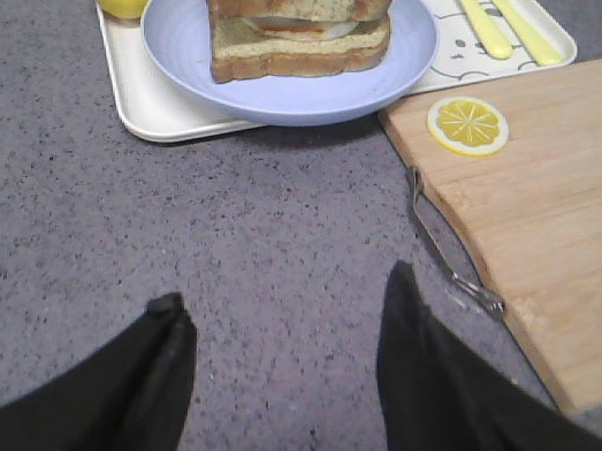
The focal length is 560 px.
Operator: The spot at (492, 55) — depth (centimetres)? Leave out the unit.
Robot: 47.6
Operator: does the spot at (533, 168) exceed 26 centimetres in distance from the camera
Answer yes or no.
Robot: Yes
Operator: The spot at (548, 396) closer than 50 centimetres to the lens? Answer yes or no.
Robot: Yes
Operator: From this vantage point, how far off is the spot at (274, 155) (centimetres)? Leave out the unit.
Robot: 39.9
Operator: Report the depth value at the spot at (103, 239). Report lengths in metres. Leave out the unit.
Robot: 0.348
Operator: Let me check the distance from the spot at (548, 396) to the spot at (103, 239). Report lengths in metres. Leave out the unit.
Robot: 0.270
